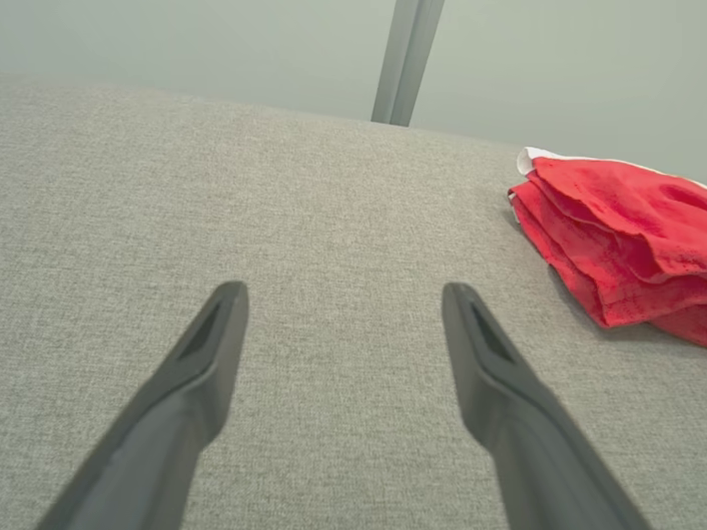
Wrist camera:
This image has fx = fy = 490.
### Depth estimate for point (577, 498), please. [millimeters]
Approx. 62 millimeters.

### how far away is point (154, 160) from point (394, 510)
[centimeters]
Approx. 26.6 centimeters.

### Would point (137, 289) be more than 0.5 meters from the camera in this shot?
No.

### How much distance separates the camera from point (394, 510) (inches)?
Approx. 7.1 inches.

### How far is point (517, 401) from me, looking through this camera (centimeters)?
Approx. 7.6 centimeters.

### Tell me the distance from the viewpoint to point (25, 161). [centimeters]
Approx. 29.7 centimeters.

